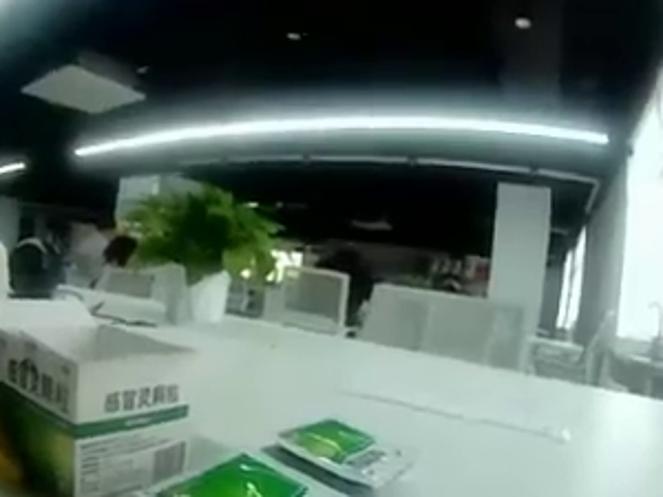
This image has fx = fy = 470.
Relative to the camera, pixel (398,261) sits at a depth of 189 in.
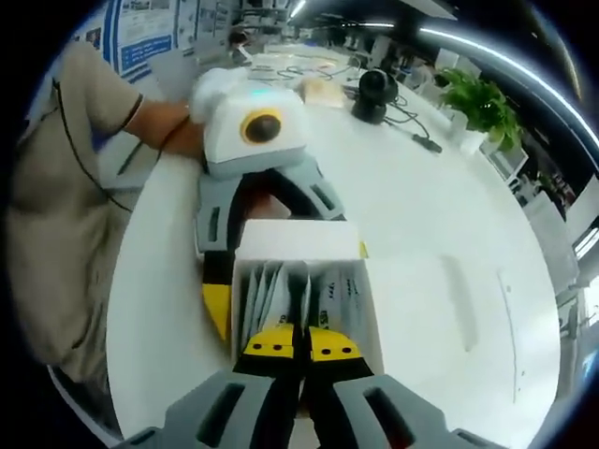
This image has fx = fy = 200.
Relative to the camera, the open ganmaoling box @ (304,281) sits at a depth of 4 in.
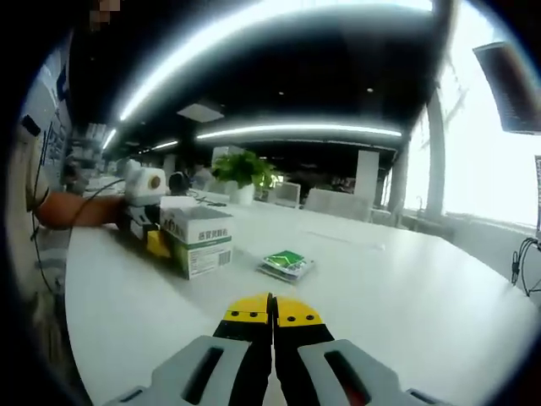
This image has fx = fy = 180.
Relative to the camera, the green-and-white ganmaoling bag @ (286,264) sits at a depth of 10 in.
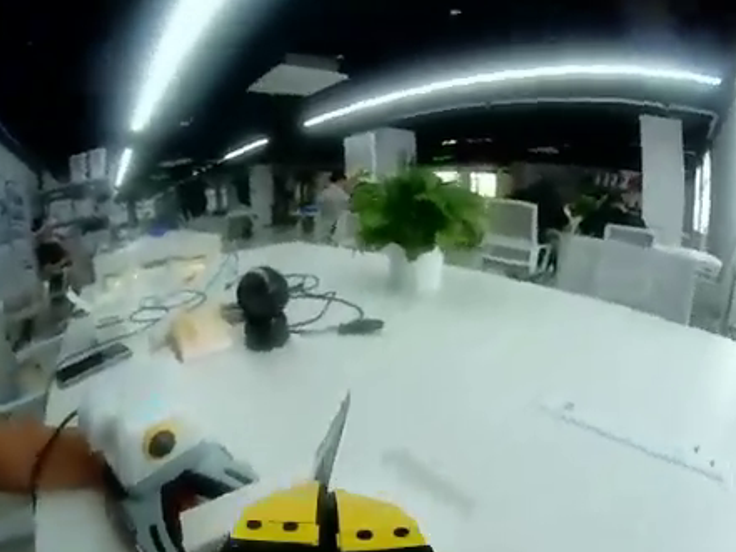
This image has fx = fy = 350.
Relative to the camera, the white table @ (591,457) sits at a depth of 12 in.
